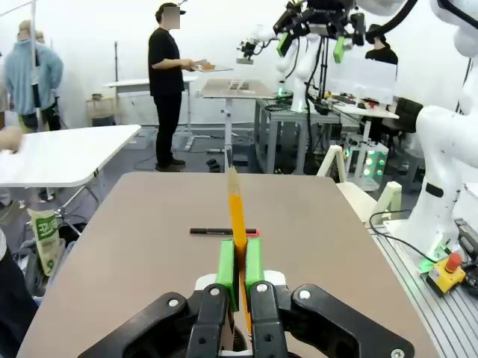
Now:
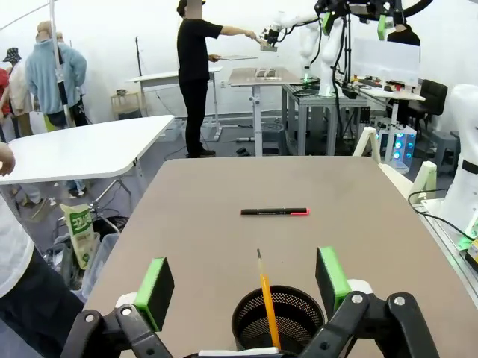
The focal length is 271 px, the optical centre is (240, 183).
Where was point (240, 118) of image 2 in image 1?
[213, 129]
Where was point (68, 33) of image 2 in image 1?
[49, 32]
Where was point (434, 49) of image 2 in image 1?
[412, 68]
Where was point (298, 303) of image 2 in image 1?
hidden
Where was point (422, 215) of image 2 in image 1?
[383, 236]
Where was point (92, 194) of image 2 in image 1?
[61, 199]
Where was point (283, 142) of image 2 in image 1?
[253, 155]
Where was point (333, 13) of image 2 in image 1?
[292, 33]
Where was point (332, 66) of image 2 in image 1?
[306, 82]
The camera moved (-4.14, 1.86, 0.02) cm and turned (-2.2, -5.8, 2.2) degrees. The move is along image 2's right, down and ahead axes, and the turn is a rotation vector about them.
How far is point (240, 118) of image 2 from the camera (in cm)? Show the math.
Same point in image 1: (213, 129)
Lens distortion: small
Without the rotation = (213, 129) rotated by (2.2, 5.8, -2.2) degrees = (238, 119)
Shift in x = 238 - 240 = -2 px, too small to triangulate
Depth by eye ~ 408.1 cm
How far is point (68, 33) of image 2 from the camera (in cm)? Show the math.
Same point in image 1: (49, 32)
Lens distortion: too large to triangulate
Depth by eye ~ 319.8 cm
